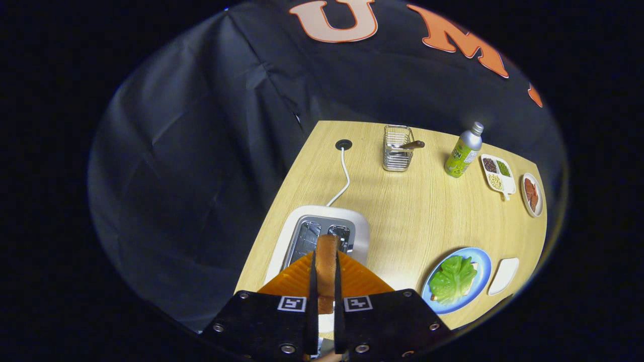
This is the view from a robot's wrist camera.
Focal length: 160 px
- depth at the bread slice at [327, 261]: 4.6 inches
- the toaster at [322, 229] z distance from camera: 8.7 inches
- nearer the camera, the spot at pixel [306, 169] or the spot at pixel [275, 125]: The spot at pixel [306, 169]
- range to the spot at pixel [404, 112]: 22.6 inches
